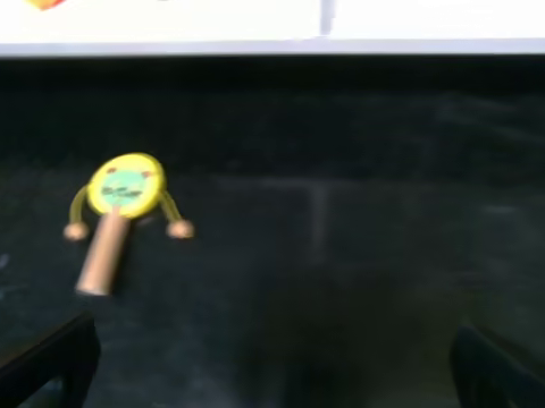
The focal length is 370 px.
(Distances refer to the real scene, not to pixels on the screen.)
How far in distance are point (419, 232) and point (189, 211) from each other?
0.503 ft

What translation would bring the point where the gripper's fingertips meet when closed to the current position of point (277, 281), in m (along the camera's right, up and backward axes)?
(0.003, -0.017, -0.133)

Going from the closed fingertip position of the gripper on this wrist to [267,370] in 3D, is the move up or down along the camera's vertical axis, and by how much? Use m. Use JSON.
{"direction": "down", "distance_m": 0.065}

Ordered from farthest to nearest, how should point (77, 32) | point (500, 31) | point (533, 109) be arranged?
point (533, 109) > point (77, 32) > point (500, 31)

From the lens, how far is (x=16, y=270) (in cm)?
25.5

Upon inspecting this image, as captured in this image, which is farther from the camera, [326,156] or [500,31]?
[326,156]

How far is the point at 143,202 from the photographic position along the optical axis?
9.73 inches

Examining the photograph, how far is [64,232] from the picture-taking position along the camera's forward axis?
262mm

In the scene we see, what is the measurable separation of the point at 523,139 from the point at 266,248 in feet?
0.622

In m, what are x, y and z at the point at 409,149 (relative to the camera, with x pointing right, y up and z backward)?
(0.095, 0.038, -0.258)

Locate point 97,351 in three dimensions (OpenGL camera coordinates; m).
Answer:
(-0.046, -0.039, -0.098)

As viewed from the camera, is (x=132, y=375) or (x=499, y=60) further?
(x=499, y=60)

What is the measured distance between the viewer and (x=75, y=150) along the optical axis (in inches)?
11.38

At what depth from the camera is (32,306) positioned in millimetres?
243

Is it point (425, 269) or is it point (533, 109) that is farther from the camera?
point (533, 109)

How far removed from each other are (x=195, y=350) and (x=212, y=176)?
0.117 metres

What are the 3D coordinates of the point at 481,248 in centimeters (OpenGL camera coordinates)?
(12.9, -2.8, -22.7)

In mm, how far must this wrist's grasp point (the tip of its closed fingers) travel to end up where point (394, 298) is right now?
145

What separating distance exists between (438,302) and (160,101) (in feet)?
0.810

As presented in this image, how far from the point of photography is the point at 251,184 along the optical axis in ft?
0.855

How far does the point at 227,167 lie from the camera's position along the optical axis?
10.55 inches

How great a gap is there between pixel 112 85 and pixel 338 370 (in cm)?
27.5

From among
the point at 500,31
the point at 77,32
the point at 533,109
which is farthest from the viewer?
the point at 533,109

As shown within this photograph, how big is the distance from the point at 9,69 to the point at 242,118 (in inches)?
8.74

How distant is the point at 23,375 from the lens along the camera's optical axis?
68mm

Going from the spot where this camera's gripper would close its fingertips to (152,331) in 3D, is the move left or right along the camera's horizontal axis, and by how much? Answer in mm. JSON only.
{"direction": "left", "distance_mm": 75}

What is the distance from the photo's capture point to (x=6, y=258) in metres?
0.259
